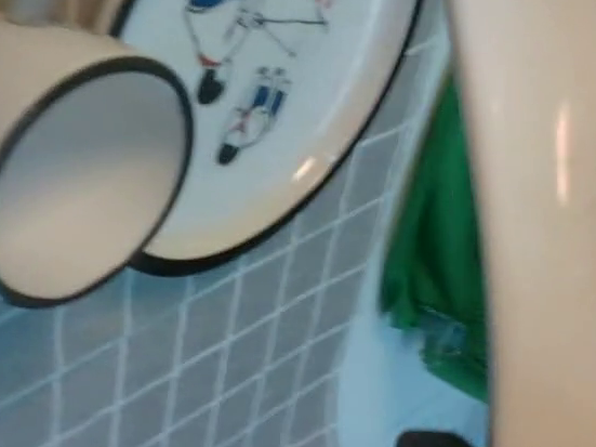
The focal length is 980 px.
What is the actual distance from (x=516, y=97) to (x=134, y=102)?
18.0 centimetres

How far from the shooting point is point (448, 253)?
2.009ft

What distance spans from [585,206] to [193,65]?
0.295 meters

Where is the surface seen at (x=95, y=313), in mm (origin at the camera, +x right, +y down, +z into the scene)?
(-89, 40, 425)

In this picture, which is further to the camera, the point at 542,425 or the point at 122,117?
the point at 122,117

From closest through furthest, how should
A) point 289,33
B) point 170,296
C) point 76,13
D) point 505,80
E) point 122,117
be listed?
point 505,80, point 122,117, point 76,13, point 289,33, point 170,296

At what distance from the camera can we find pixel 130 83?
0.260 meters

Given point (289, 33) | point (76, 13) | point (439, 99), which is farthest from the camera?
point (439, 99)

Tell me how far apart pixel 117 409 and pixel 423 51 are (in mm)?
241

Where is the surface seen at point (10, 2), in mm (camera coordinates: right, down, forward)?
(-91, -71, 307)

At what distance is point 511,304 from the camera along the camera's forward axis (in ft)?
0.339

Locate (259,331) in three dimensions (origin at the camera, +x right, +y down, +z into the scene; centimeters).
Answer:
(-2.2, 6.1, 55.1)

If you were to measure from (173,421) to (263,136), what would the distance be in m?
0.179

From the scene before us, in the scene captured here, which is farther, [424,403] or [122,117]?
[424,403]

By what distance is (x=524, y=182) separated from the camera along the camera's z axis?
0.338 feet

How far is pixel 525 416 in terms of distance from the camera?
104 millimetres

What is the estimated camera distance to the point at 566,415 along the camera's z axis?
105mm

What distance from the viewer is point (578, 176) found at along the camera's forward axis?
0.340 feet

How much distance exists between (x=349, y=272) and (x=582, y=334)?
49.1cm

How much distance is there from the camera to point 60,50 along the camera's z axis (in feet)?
0.835

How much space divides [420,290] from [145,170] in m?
0.382

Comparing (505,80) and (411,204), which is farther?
(411,204)

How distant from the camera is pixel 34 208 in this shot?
283 millimetres
